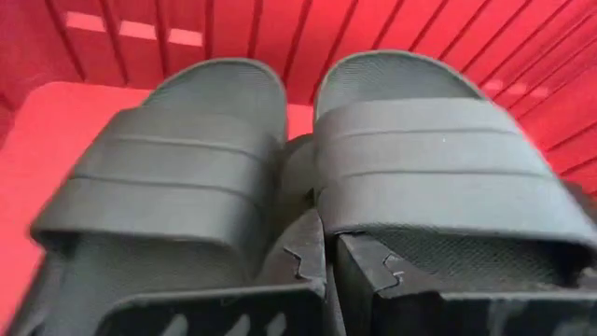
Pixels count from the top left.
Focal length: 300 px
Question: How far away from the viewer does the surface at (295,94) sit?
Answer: 27.0cm

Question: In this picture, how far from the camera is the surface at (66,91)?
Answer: 23.0cm

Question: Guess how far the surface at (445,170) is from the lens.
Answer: 9.9cm

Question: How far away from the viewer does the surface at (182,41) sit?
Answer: 21.3cm

